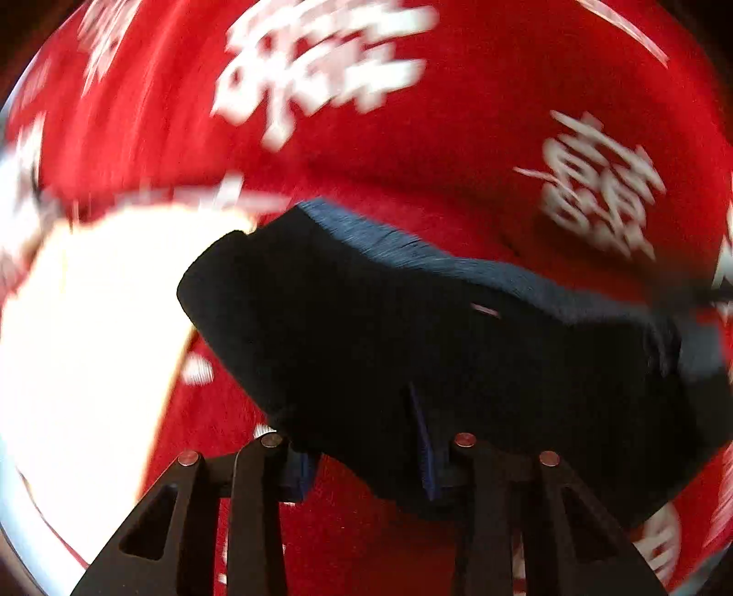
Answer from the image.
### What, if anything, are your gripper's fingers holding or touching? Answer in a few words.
Dark cloth, apparently

### Please report the distance between the lens and point (x=197, y=154). Round it.
0.23 meters.

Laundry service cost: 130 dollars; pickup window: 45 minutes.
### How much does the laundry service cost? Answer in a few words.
130 dollars

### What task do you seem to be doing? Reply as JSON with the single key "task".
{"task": "handling a piece of dark cloth, perhaps to fold or move it"}

### What depth does the camera see the black pants located at (x=412, y=349) at? Round it.
0.15 meters.

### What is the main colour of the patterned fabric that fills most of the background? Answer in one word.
Red

### Say which is nearer to the lens: the spot located at (x=458, y=262) or point (x=314, y=167).
The spot located at (x=458, y=262).

